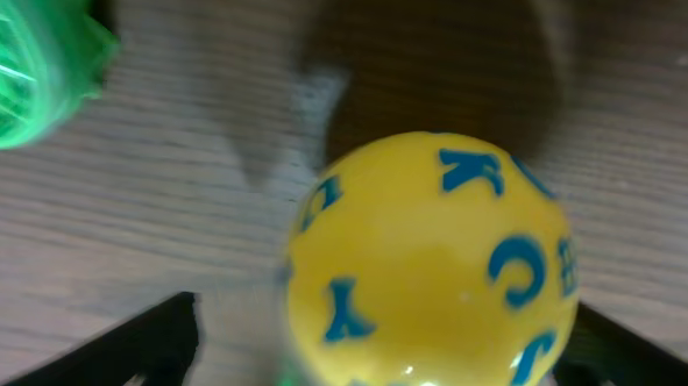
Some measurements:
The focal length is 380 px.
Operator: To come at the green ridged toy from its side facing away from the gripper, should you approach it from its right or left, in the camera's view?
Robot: Left
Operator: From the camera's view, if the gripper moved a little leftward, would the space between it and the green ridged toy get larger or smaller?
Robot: Smaller
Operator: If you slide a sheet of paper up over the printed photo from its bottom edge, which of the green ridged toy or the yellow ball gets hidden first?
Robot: The yellow ball
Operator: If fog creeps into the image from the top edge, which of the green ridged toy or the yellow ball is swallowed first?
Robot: The green ridged toy
